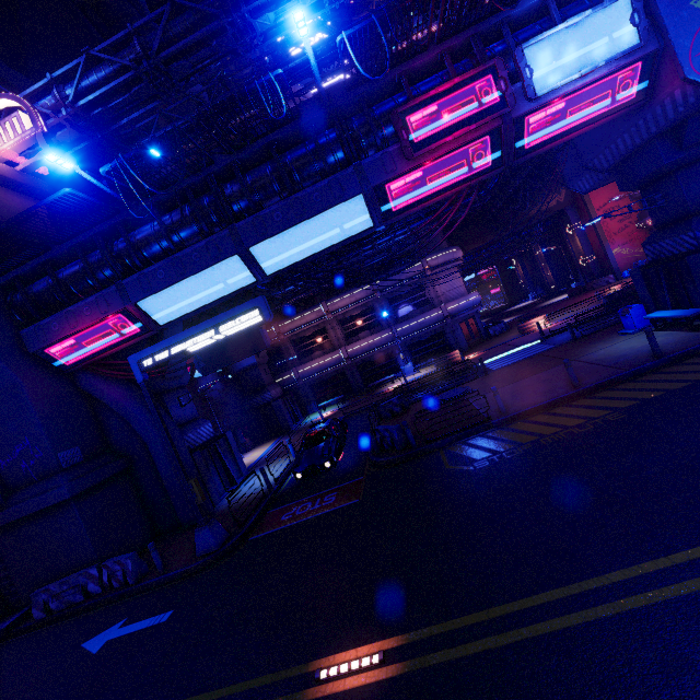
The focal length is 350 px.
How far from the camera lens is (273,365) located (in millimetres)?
34719

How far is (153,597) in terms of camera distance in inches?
426

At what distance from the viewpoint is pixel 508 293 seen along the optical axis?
67.1 m

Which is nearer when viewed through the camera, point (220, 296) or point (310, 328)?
point (220, 296)

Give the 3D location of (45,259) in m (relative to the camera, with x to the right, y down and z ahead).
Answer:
(-11.84, -3.51, 13.60)

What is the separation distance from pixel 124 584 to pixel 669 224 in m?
25.3

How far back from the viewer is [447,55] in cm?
1150

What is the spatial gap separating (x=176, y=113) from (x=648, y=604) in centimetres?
4684

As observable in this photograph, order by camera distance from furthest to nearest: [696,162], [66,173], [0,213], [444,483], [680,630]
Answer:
[66,173], [0,213], [696,162], [444,483], [680,630]

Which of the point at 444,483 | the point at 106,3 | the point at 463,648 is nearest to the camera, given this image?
the point at 463,648

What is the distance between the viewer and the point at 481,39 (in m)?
11.8

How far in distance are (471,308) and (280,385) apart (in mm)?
19331

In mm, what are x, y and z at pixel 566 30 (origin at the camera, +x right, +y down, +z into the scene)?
(6591, -9762, 10680)

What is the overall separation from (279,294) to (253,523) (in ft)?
54.3

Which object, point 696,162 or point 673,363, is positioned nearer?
point 673,363

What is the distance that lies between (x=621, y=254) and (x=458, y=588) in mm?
41322

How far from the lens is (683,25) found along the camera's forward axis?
34.4ft

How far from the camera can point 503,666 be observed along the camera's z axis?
186 inches

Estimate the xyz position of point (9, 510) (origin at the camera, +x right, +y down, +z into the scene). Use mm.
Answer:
(-12830, 6034, 13180)

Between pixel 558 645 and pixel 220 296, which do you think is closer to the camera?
pixel 558 645

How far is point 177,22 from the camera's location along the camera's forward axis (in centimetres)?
1720

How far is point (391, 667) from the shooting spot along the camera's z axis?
5.38m

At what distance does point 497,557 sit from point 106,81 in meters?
26.1
